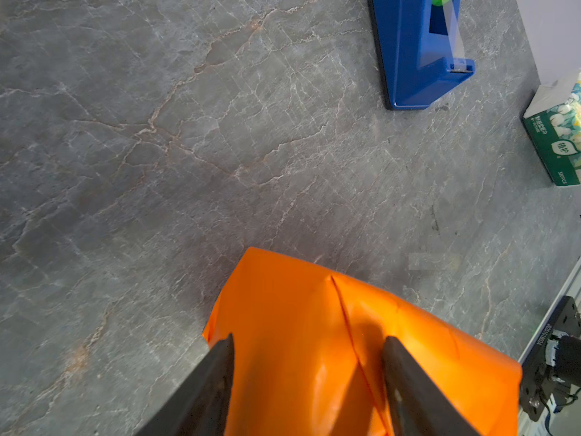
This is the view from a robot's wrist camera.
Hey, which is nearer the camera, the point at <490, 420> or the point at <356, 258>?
The point at <490, 420> is closer to the camera.
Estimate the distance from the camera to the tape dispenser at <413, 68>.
The depth is 23.2 centimetres.
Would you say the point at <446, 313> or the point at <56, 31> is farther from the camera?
The point at <446, 313> is further.
